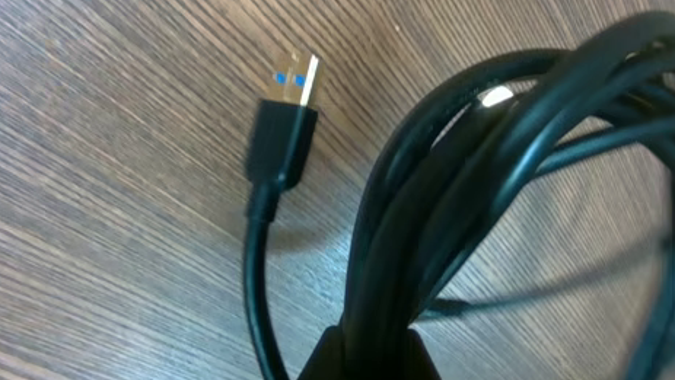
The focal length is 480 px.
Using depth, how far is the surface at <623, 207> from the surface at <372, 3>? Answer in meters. 0.197 meters
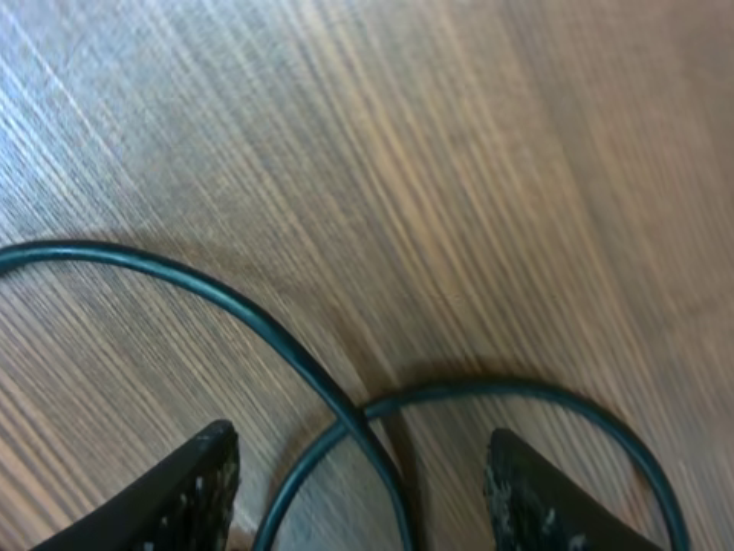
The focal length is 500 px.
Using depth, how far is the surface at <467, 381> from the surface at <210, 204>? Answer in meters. 0.088 meters
